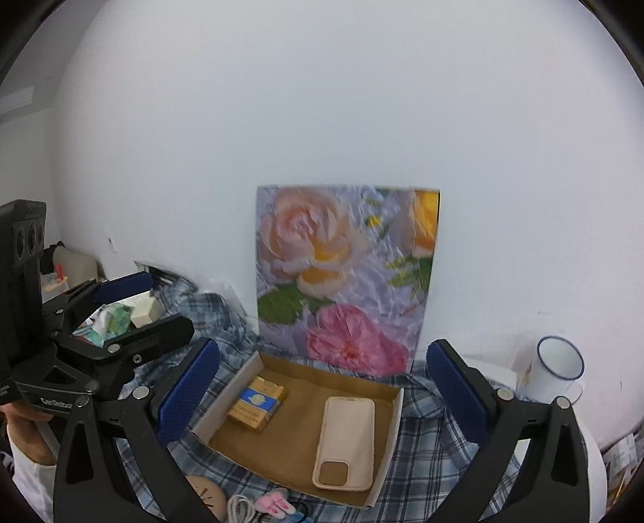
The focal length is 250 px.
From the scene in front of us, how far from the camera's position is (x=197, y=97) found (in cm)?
39.4

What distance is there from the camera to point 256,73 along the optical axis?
335 millimetres

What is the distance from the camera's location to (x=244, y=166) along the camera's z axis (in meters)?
0.412

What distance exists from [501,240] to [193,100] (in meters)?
0.648

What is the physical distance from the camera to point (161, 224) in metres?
0.564

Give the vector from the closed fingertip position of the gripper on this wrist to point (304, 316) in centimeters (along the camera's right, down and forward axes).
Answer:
(-3.1, 4.3, 28.3)

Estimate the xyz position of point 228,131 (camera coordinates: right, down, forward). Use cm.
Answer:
(-17.7, -26.1, 39.7)

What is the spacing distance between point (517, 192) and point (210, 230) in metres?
0.573

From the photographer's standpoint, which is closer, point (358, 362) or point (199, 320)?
point (358, 362)

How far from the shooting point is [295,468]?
0.231 meters

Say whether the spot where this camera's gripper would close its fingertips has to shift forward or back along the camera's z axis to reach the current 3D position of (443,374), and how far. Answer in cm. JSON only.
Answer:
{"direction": "back", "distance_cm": 4.3}

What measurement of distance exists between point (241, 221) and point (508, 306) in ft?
1.668

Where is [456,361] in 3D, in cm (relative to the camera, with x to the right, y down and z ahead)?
(5.2, 3.6, 8.2)

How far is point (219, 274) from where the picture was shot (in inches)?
20.90

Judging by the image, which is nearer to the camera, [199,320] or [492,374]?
[492,374]

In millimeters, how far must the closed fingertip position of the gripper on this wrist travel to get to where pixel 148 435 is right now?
99

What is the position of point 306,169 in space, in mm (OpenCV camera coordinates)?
(-24, -157, 372)

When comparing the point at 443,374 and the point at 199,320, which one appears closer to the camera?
the point at 443,374

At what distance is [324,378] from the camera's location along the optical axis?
1.142 feet

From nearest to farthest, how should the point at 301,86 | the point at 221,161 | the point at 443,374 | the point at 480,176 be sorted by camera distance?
the point at 443,374, the point at 480,176, the point at 301,86, the point at 221,161

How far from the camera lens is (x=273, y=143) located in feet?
1.233

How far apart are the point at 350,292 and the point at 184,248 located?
43.6cm

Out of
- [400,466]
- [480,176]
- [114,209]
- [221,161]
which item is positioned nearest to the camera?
[400,466]

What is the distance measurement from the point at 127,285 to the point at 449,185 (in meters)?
0.397

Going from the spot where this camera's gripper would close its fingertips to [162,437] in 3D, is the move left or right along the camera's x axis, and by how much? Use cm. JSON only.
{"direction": "left", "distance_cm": 4.9}

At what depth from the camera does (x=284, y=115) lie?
351mm

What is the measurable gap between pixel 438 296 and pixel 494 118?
29.4 cm
